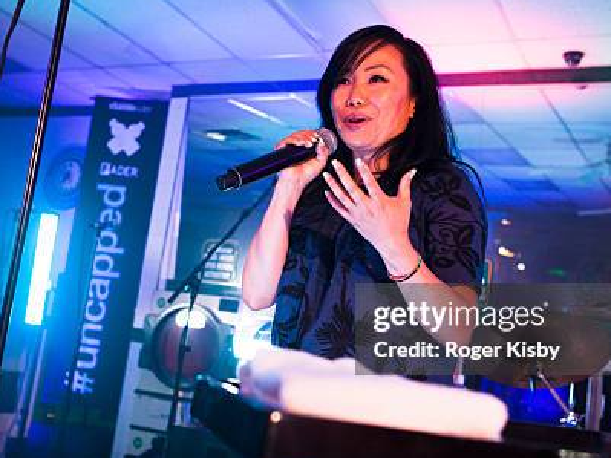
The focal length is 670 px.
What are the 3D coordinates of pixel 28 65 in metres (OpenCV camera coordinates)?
(-2.62, -1.55, 6.22)

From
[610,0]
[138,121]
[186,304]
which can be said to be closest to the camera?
[610,0]

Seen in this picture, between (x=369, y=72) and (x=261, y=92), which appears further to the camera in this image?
(x=261, y=92)

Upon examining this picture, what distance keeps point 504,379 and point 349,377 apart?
3250 mm

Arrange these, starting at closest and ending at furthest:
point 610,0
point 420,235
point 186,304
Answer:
point 420,235 → point 610,0 → point 186,304

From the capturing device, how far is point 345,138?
1.38 metres

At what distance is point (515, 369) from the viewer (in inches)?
128

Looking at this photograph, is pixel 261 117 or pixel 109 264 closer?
pixel 109 264

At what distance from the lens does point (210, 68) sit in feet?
19.2

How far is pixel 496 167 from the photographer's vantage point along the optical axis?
8552 millimetres

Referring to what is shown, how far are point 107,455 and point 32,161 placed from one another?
14.5ft

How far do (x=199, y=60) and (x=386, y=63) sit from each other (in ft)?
14.8

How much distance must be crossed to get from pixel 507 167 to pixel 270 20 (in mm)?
4698

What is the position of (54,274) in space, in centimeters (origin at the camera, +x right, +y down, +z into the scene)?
(-243, 45, 640)

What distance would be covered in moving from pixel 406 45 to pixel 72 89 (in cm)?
602

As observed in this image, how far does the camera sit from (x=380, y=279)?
1.23m

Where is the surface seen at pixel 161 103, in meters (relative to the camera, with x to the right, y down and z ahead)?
(-1.40, -1.22, 6.44)

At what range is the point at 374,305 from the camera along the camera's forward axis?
3.96 feet

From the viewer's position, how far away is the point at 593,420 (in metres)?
4.48

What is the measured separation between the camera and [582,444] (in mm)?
929

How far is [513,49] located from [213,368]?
3199 mm

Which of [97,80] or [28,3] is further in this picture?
[97,80]

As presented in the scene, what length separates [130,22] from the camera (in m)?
4.98
